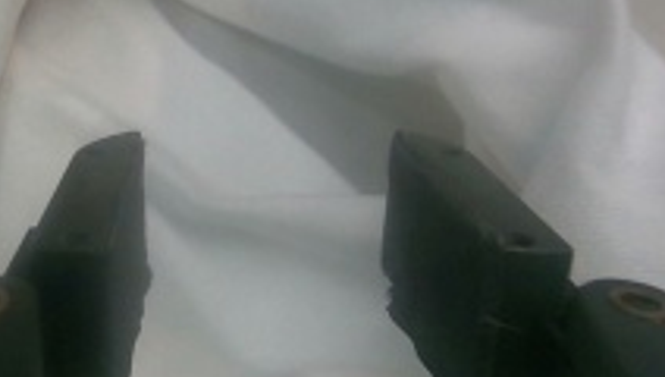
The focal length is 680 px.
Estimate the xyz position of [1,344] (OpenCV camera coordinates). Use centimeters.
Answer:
(-3.1, 1.5, 6.0)

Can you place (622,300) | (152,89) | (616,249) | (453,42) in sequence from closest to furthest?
(622,300) → (616,249) → (453,42) → (152,89)

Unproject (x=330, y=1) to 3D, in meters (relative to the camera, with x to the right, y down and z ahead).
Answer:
(-0.001, -0.051, 0.186)

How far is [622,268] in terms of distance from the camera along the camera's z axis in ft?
0.41

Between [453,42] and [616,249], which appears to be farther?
[453,42]

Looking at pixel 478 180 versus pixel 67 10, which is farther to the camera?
pixel 67 10

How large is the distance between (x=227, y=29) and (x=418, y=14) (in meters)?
0.08

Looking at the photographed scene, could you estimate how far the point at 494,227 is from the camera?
7.9 cm

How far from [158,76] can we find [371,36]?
0.07 metres

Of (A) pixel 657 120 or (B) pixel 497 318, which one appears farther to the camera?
(A) pixel 657 120

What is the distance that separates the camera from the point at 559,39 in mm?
157

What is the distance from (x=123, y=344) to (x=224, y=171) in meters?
0.12

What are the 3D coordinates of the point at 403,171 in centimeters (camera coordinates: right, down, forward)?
(0.9, -0.3, 9.9)

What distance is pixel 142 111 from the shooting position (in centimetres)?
20.0

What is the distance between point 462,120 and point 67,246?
0.12 metres

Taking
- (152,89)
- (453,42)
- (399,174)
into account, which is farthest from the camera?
(152,89)

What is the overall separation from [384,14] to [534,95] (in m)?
0.04

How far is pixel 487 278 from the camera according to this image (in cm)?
7.6

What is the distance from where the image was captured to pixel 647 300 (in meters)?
0.07

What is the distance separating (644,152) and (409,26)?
0.204 feet

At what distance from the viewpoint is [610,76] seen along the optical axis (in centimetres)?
14.3

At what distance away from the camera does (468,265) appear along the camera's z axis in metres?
0.08

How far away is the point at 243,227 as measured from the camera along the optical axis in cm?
17.7
